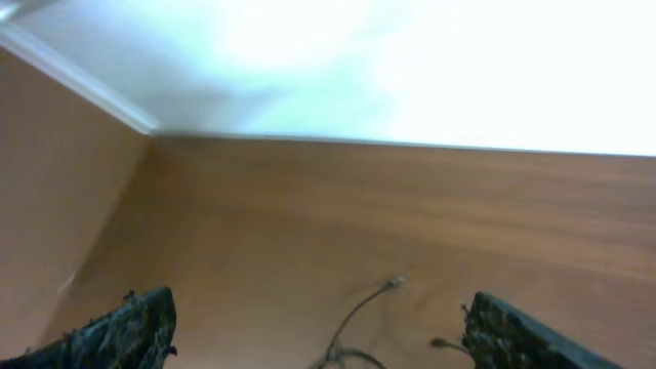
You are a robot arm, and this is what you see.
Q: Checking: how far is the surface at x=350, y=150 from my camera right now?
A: Roughly 590 millimetres
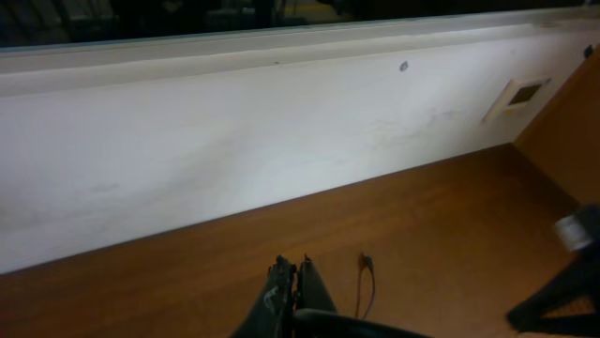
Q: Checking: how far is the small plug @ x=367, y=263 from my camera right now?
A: Roughly 643 millimetres
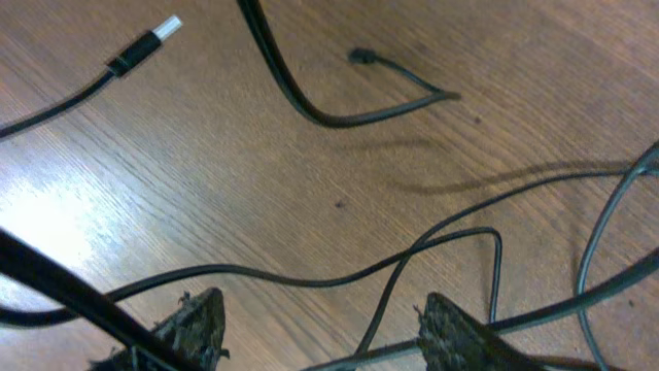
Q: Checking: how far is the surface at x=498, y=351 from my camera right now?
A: Roughly 61 millimetres
